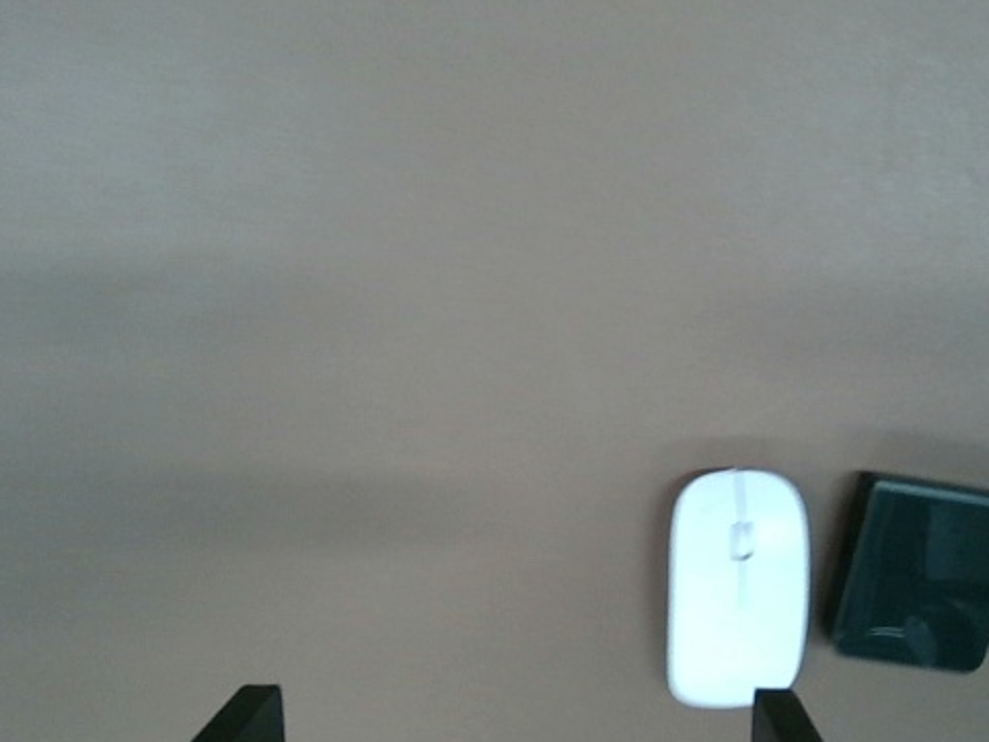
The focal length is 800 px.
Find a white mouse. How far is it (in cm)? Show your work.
Pixel: (737, 617)
Endpoints: (739, 469), (739, 706)
Span in pixels = 706 − 469 = 237 px
Physical span ≈ 10.7 cm
Distance from the camera = focal length × physical span ÷ span in pixels = 800 × 10.7 ÷ 237 = 36.1 cm
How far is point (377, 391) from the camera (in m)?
0.334
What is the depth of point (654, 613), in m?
0.361
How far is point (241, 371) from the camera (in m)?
0.331
